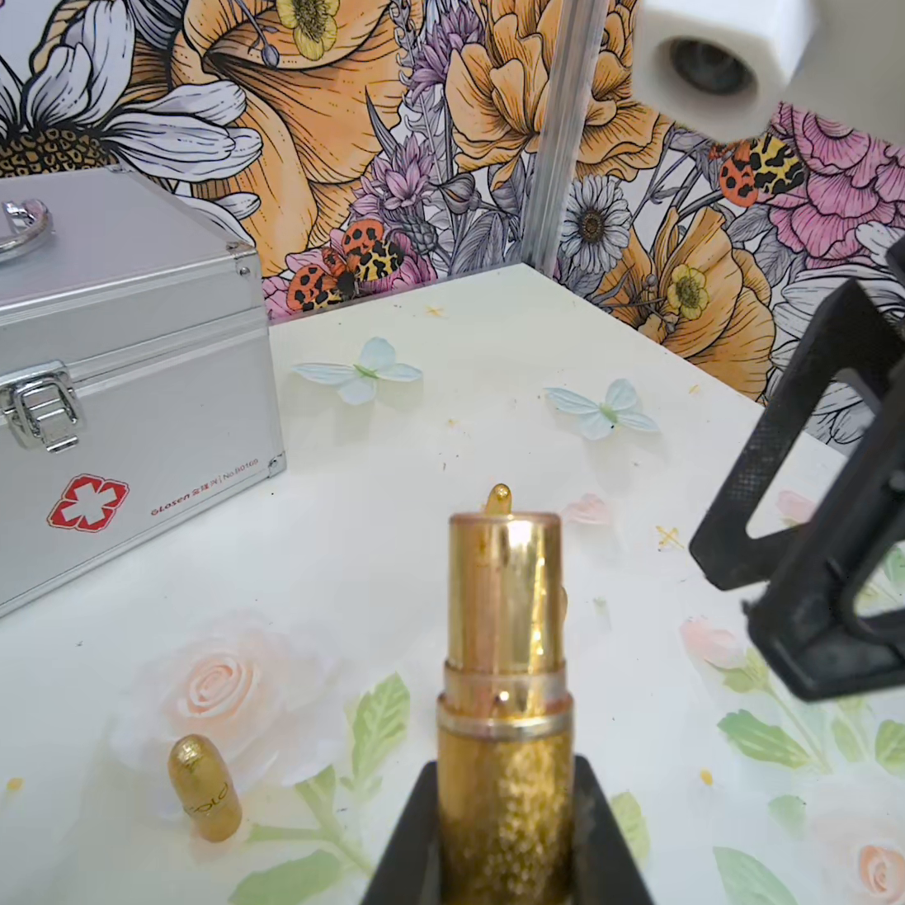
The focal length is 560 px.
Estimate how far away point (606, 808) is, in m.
0.081
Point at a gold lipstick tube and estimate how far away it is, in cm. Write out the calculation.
Position in the image: (507, 699)
Edges: (438, 751), (572, 751)
Size in the image = 572 - 438 = 134 px
Actual size ≈ 1.8 cm
Distance from the camera = focal length * actual size / size in the image = 560 * 1.8 / 134 = 7.5 cm
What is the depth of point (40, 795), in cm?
26.1
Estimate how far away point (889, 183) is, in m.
0.520
